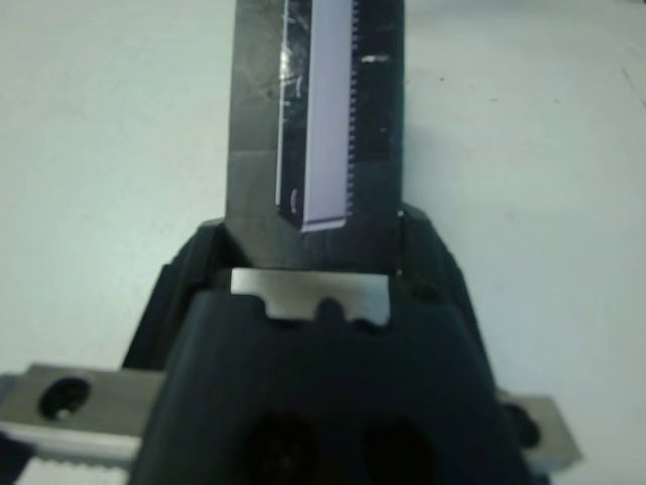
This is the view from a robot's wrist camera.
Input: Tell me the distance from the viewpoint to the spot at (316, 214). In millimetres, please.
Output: 96
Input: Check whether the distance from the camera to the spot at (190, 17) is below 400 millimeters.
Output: Yes
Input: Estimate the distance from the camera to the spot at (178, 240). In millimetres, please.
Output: 133
